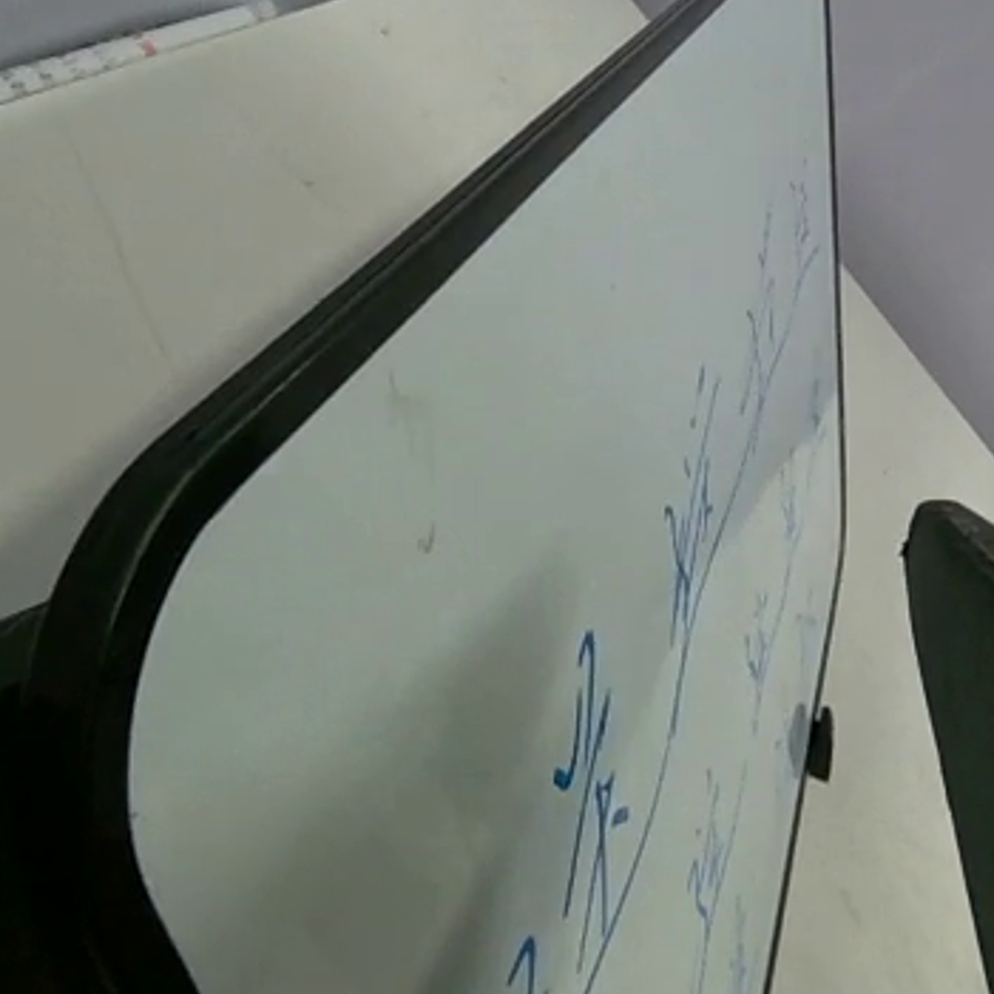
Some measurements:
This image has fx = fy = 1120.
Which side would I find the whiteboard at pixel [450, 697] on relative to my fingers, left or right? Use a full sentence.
Relative to my fingers, the whiteboard at pixel [450, 697] is on my left.
